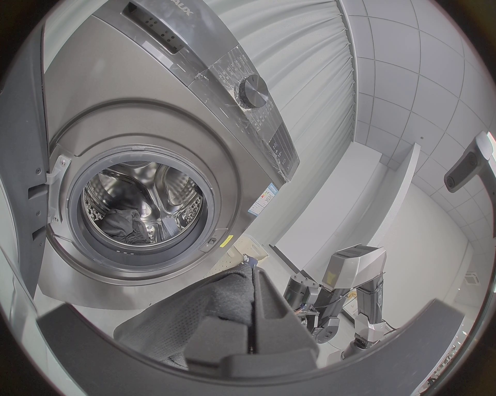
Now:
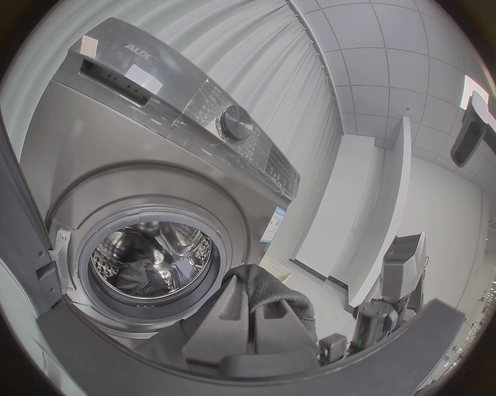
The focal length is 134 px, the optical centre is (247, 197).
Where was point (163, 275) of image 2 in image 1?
[148, 229]
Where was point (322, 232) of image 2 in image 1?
[307, 227]
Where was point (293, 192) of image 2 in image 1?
[289, 173]
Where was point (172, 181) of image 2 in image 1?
[182, 129]
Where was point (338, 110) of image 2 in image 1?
[355, 116]
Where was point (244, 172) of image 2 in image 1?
[249, 139]
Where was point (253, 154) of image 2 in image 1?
[261, 124]
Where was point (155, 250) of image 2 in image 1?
[144, 203]
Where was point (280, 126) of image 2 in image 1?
[293, 113]
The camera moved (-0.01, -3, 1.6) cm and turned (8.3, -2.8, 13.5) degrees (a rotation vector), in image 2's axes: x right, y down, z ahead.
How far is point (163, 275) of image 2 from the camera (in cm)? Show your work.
Same point in image 1: (148, 229)
Lens distortion: too large to triangulate
Depth by eye ≈ 46.4 cm
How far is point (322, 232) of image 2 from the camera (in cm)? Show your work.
Same point in image 1: (307, 227)
Lens distortion: too large to triangulate
Depth by eye ≈ 213.7 cm
